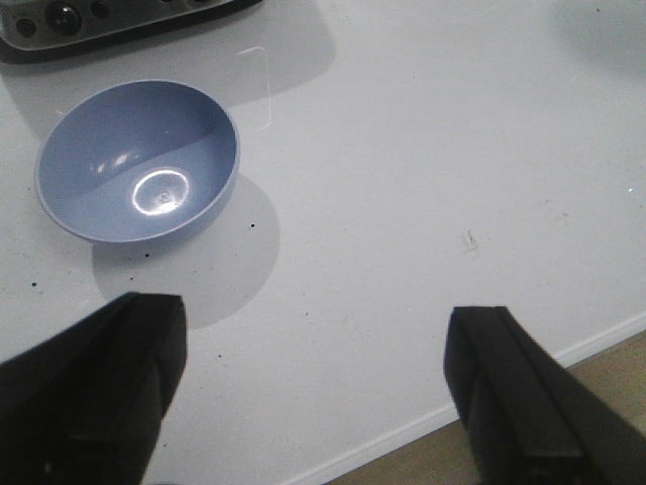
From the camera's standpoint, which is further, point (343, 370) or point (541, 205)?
point (541, 205)

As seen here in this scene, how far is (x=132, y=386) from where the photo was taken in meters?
0.08

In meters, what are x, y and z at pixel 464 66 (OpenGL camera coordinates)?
(0.127, 0.138, -0.448)

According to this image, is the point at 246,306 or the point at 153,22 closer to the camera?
the point at 246,306

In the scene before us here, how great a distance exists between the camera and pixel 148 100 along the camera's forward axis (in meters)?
0.38

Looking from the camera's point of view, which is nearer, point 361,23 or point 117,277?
point 117,277

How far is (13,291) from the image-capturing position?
0.35 metres

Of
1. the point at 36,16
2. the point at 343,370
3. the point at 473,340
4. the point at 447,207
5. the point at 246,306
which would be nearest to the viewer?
the point at 473,340

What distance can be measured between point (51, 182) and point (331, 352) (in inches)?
8.71

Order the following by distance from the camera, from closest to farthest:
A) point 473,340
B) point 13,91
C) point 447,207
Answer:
point 473,340
point 447,207
point 13,91

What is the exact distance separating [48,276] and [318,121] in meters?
0.24

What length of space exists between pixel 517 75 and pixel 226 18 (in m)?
0.28

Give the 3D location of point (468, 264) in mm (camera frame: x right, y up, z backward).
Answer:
(104, -32, -356)

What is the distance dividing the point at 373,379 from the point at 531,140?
9.15 inches

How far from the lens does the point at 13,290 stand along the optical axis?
13.75 inches

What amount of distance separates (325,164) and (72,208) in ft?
0.61

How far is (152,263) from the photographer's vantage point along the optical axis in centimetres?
35.9

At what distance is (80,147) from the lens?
363mm

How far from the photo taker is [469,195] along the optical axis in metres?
0.38

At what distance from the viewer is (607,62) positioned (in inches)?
17.68

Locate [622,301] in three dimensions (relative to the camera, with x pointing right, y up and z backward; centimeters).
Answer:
(20.5, -5.6, -34.3)

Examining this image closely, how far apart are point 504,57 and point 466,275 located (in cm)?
22.2

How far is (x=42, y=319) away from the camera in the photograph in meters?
0.34
